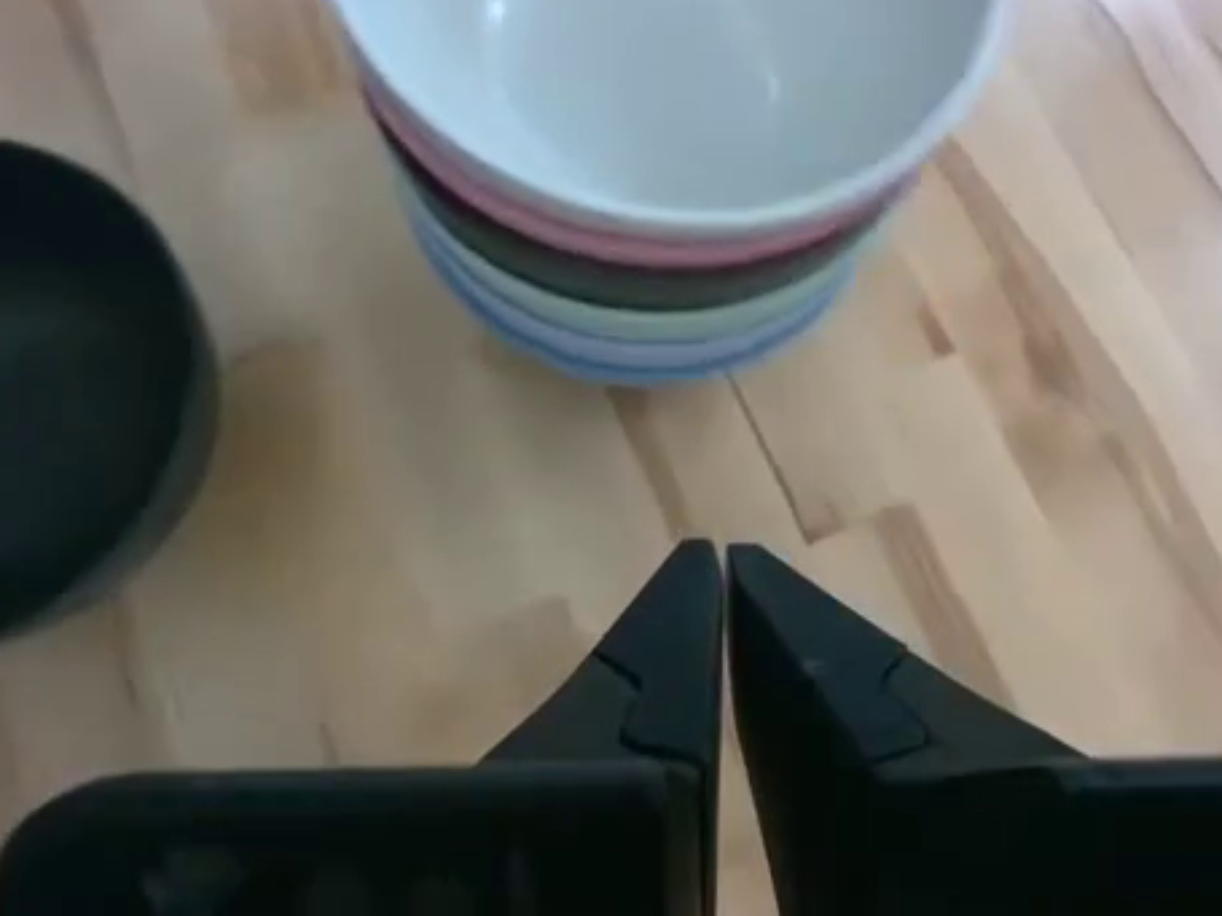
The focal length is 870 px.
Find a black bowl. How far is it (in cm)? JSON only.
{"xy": [9, 361], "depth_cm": 28.7}
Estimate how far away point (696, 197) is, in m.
0.241
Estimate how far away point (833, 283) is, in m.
0.236
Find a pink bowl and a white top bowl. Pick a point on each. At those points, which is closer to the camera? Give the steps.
Pink bowl: pixel (659, 253), depth ≈ 18.3 cm
White top bowl: pixel (678, 92), depth ≈ 24.7 cm
Comparison: 18.3 < 24.7
Answer: pink bowl
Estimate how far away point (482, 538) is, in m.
0.306
